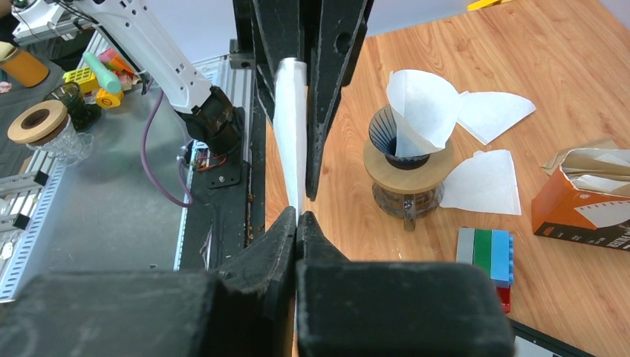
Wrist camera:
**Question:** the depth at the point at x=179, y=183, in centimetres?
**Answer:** The camera is 64.5 centimetres from the point at x=179, y=183.

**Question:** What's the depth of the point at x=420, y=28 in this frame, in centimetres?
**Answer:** Maybe 72.0 centimetres.

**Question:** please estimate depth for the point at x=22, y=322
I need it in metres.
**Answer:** 0.032 metres from the camera.

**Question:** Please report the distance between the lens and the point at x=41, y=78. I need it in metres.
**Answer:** That's 2.613 metres.

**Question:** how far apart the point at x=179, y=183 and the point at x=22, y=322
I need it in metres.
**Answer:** About 0.659 metres.

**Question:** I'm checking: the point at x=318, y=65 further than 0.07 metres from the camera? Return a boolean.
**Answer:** true

